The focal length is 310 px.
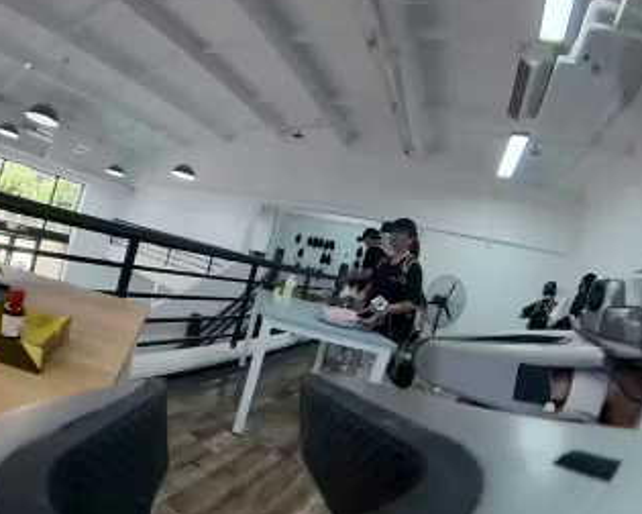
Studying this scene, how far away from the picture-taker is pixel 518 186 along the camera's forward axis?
5103mm

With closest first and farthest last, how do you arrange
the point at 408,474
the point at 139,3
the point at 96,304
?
1. the point at 408,474
2. the point at 96,304
3. the point at 139,3

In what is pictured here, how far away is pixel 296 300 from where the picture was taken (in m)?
2.38

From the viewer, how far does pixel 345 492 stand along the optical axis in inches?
2.96

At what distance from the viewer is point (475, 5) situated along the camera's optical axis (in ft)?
7.52

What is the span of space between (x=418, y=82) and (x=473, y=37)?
1.01 metres

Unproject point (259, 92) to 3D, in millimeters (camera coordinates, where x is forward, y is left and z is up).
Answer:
(4766, 933, 2808)

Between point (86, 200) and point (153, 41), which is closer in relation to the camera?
point (153, 41)

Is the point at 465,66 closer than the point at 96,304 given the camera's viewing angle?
No

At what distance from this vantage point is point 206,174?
6.03 m

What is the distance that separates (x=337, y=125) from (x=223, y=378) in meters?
4.43

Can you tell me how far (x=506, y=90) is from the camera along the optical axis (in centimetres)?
344.6

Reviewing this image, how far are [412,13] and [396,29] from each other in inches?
9.77

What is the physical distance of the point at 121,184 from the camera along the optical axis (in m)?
5.53

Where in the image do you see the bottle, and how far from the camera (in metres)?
[13,317], 0.375 metres

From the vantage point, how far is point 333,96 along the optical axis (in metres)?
4.59

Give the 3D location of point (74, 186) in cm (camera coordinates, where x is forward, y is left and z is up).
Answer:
(485.5, 496.4, 141.0)

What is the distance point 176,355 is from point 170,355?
0.179ft
